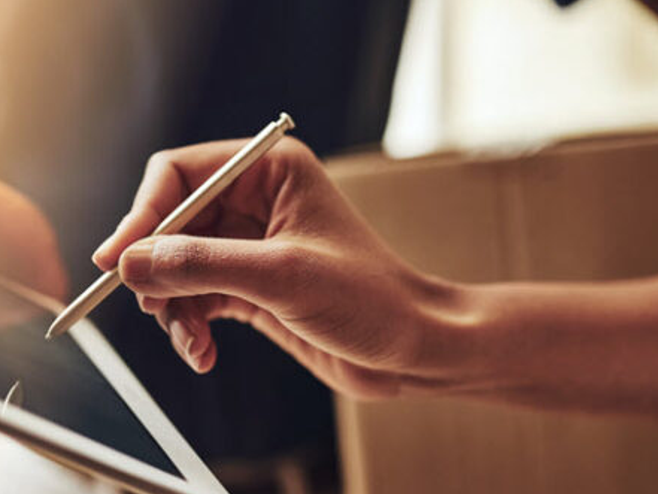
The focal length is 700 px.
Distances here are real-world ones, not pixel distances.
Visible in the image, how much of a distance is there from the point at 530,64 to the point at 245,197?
102cm

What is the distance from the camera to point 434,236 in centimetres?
53

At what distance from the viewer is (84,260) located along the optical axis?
418 millimetres

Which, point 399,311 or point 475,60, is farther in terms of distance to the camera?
point 475,60

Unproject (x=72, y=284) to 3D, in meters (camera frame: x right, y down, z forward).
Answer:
(-0.15, 0.02, 0.41)

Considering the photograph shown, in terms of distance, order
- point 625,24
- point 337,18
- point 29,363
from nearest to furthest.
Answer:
point 29,363 < point 337,18 < point 625,24

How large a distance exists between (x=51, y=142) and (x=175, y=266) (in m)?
0.32

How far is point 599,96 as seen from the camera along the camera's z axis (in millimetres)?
1343

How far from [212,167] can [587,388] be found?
284 mm

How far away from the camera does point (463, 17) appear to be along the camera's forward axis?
1183mm

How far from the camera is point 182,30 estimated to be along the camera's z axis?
0.57m

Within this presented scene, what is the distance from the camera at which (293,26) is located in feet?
1.99

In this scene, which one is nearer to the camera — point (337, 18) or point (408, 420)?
point (408, 420)

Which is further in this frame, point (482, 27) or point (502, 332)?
point (482, 27)

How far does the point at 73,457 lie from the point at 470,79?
1110 mm

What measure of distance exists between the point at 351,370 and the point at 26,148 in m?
0.33

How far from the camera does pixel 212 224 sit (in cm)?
40

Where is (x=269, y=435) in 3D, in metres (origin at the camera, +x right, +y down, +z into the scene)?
(-0.05, 0.16, 0.60)

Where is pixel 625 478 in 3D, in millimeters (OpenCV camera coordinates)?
(228, 178, 542)

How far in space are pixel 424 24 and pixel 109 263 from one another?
60 cm

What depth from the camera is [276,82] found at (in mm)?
596

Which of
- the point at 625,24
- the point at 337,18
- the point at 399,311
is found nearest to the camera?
the point at 399,311

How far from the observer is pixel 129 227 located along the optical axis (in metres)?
0.33
